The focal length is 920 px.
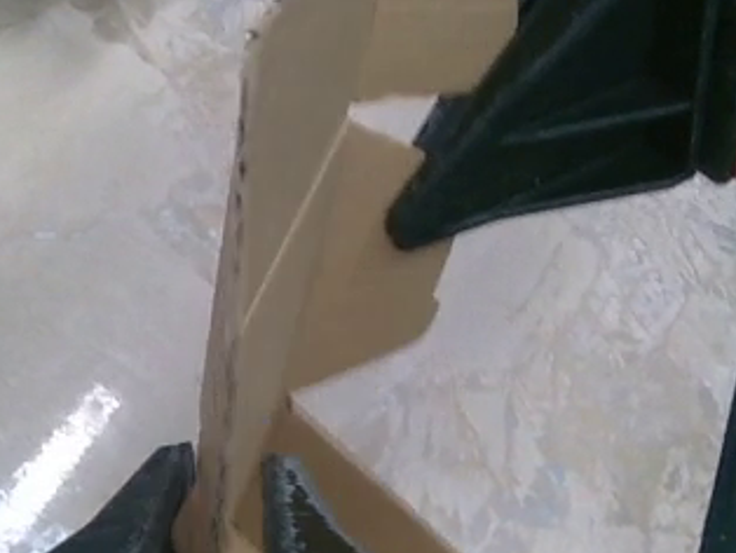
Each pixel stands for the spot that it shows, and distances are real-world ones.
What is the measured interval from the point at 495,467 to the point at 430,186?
20.7cm

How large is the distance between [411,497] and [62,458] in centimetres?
14.5

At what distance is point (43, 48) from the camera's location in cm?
42.4

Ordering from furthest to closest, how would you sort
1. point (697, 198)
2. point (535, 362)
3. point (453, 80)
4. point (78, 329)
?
point (697, 198) → point (535, 362) → point (78, 329) → point (453, 80)

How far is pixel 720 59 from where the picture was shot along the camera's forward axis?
0.741ft

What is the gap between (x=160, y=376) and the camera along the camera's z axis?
0.362m

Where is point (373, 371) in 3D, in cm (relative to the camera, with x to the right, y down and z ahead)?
(0.2, 4.3, 40.9)

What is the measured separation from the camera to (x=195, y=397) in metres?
0.364

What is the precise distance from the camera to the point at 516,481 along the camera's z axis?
411 millimetres

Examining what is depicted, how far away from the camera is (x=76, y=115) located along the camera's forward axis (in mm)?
412

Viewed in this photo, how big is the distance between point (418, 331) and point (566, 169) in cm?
6.6

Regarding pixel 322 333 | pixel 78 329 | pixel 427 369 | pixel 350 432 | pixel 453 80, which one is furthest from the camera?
pixel 427 369

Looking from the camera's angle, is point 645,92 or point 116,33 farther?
point 116,33

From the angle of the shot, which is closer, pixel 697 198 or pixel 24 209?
pixel 24 209

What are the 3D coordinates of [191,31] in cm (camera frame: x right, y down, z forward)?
(-9.2, -12.6, 47.1)

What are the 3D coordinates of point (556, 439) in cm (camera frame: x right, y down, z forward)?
(8.7, 7.6, 43.4)

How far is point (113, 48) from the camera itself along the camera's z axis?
1.453 feet

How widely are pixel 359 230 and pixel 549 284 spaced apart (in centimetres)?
25.8

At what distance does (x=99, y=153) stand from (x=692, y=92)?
0.264m

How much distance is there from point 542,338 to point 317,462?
0.647 ft

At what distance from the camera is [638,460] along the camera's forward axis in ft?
1.472

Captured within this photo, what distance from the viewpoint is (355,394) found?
1.303ft

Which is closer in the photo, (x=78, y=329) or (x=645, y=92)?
(x=645, y=92)
